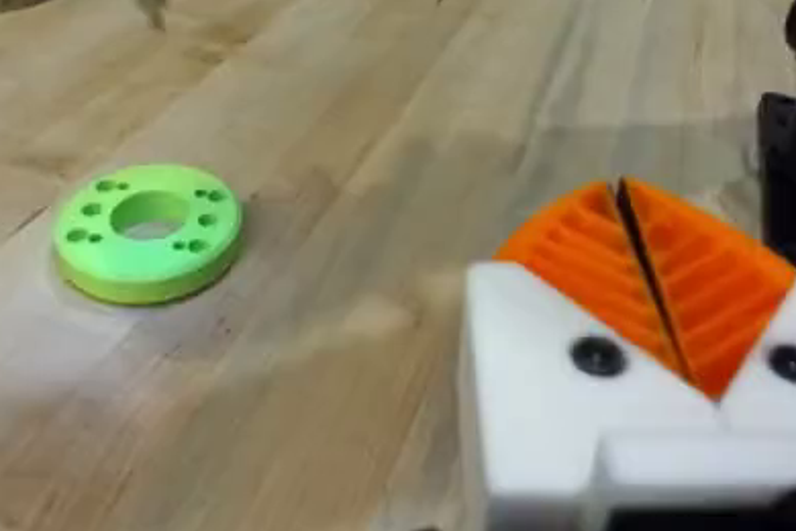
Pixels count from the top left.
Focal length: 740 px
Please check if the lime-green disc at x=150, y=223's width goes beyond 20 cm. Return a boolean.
false
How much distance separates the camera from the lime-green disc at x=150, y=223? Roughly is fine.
39 cm
